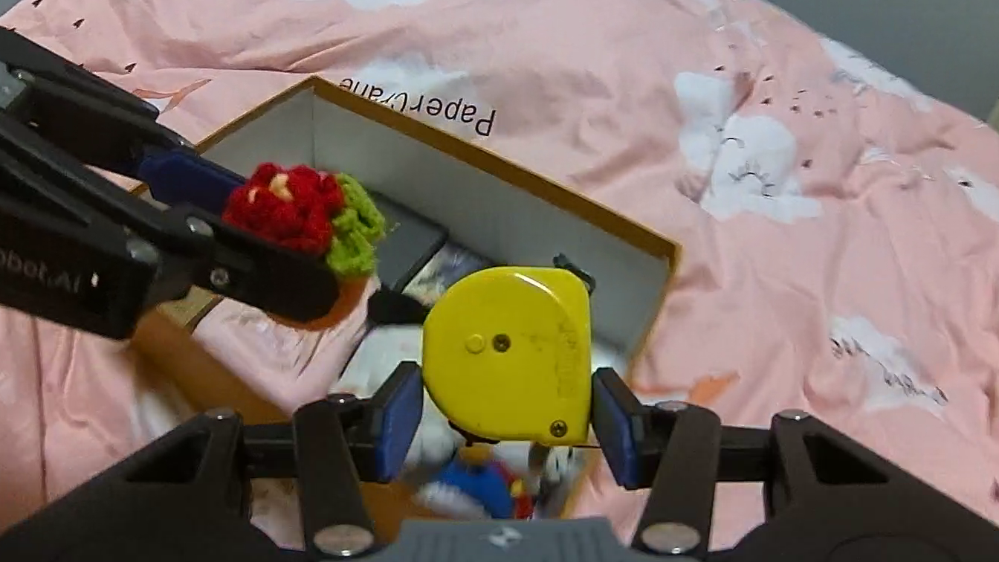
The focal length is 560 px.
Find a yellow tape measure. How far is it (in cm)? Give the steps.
Location: (508, 341)
Edges: (506, 267), (506, 439)
Size in pixels = 439 − 267 = 172 px
Actual size ≈ 4.7 cm
Distance from the camera = focal length × actual size / size in pixels = 560 × 4.7 / 172 = 15.3 cm
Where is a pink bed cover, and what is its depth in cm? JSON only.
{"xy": [883, 270], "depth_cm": 47.7}
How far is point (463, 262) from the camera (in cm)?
40.7
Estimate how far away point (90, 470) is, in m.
0.254
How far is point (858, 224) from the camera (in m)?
0.522
